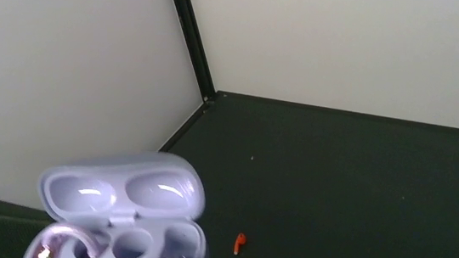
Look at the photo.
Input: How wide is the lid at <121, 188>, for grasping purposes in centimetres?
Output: around 2.2cm
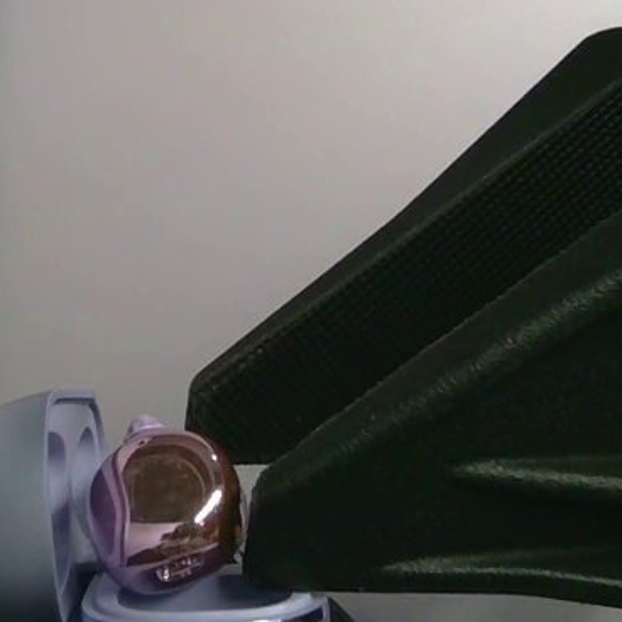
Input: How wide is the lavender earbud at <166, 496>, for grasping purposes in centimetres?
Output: around 1.8cm
